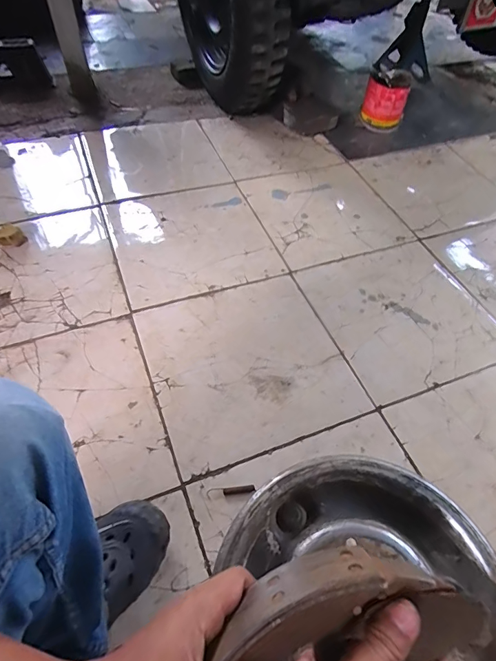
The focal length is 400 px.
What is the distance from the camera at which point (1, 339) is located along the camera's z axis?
840mm

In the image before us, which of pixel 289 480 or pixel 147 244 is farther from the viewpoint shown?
pixel 147 244

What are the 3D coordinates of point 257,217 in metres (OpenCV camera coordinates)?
(0.028, -0.315, 1.115)

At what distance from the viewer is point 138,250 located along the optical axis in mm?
1009

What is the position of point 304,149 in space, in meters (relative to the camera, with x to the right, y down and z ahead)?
(0.191, -0.608, 1.348)

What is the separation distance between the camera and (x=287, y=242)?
1.08 metres

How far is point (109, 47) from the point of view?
66.61 inches

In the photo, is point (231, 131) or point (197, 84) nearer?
point (231, 131)

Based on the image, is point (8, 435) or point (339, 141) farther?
point (339, 141)

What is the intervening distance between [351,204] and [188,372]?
2.354 feet

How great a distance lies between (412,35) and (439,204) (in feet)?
2.87

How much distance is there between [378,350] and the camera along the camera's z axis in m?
0.89

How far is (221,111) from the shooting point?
4.858 feet

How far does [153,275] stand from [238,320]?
0.795 feet

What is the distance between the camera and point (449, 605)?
0.812 ft

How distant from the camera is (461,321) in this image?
93.4 centimetres

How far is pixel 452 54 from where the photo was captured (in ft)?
6.96

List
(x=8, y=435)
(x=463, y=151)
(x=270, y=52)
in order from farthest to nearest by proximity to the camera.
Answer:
(x=463, y=151)
(x=270, y=52)
(x=8, y=435)

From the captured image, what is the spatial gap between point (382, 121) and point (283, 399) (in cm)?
116.0

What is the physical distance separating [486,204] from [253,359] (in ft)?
3.05

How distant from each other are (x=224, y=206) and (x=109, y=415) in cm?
67.7

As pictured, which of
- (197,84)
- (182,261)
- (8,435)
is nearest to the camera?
(8,435)

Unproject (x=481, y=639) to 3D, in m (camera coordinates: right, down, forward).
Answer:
(0.200, 0.265, 0.343)
